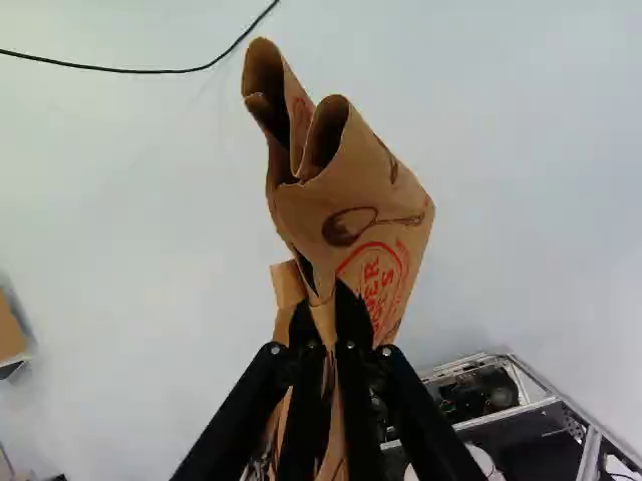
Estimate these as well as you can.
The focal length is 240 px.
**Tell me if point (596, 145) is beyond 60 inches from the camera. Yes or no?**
no

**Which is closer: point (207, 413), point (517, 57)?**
point (517, 57)

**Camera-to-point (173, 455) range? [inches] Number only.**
39.8

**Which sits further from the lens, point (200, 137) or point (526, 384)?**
point (200, 137)

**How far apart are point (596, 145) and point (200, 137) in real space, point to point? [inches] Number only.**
54.8

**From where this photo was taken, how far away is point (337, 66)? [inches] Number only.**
34.1

